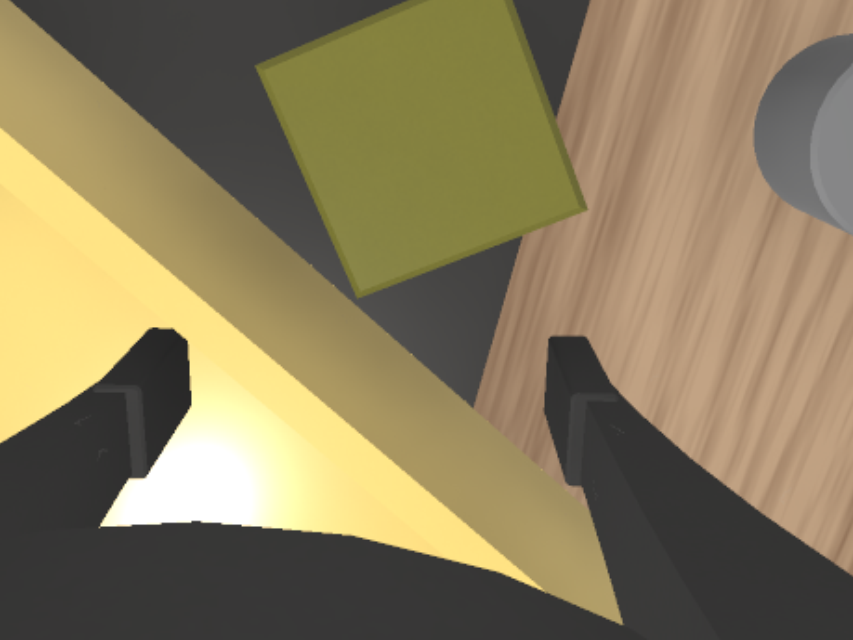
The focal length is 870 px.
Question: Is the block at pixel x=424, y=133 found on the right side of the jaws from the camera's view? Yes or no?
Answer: Yes

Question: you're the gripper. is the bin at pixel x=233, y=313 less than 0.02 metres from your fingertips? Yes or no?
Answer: No

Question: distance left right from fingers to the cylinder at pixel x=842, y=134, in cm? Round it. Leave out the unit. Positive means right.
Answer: +8

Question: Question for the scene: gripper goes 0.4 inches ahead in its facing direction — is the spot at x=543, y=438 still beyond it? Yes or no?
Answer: Yes

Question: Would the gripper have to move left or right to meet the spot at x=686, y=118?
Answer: right

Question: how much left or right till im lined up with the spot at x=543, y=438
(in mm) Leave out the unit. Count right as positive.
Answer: +37

